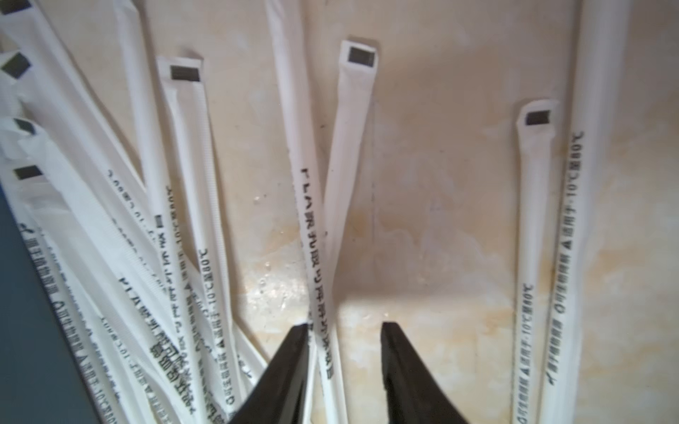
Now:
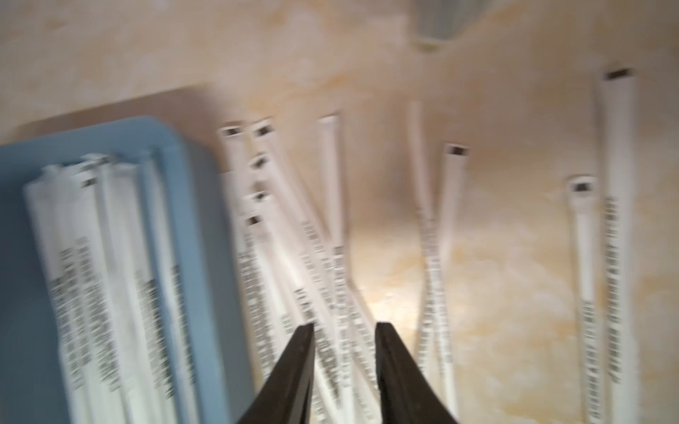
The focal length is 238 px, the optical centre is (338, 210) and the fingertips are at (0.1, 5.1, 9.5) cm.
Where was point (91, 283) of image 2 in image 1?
out of view
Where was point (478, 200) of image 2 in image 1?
[387, 141]
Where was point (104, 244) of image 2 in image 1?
out of view
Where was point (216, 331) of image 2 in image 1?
out of view
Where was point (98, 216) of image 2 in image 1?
out of view
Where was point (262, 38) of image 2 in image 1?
out of view
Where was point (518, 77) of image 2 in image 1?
out of view
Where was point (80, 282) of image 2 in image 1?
out of view
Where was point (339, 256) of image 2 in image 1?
[163, 229]
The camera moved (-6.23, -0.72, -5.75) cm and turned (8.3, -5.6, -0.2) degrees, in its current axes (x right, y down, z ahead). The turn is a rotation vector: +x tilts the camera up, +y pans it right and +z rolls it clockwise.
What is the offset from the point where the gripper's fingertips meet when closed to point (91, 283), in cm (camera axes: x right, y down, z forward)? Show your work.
In image 1: out of view, so can't triangulate
Depth by eye ≈ 19.0 cm
Right of the camera ≈ -19.8 cm
Down from the camera ≈ 5.5 cm
Offset = (right, down, depth) - fingertips = (-19.8, 5.5, 19.0) - (0.1, 5.1, 9.5) = (-19.9, 0.4, 9.5) cm
Between the fingers? no
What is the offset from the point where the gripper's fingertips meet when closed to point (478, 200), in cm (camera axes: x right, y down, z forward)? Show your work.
In image 1: (387, 141)
Lens distortion: small
Corrected for the turn = (387, 141) rotated by (-8.3, 5.6, 0.2) degrees = (410, 176)
Shift in x = 410 - 478 = -68 px
Pixels from centre = 410 - 338 = 72 px
Depth = (focal length · move right - pixels from centre · move ahead) / shift = (238 · (-6.23) - 72 · (-5.75)) / (-68) = (-1482.74 - (-414)) / (-68) = -1068.74 / (-68) = 15.7 cm
Right of the camera = (x - centre x) · depth / focal length = (478 - 338) · 15.7 / 238 = 9.2 cm
Down from the camera = (y - centre y) · depth / focal length = (200 - 210) · 15.7 / 238 = -0.7 cm
Offset = (right, down, depth) - fingertips = (9.2, -0.7, 15.7) - (0.1, 5.1, 9.5) = (9.1, -5.8, 6.2) cm
Between the fingers? no
